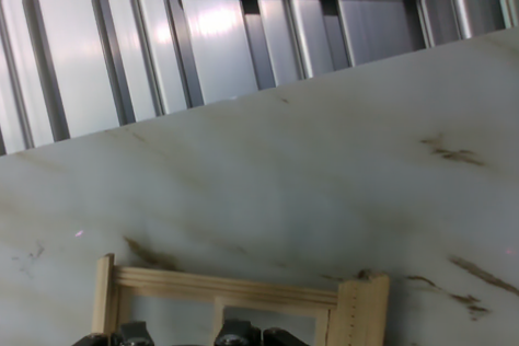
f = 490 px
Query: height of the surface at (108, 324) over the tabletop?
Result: Approx. 1.6 cm.
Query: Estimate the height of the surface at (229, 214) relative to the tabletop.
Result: Approx. 0.0 cm.
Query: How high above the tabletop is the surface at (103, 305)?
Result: Approx. 2.2 cm.
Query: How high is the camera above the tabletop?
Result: Approx. 27.1 cm.
